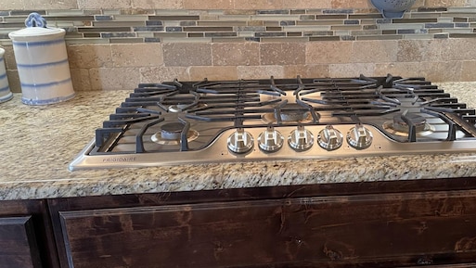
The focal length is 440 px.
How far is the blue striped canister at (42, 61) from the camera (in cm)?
126.2
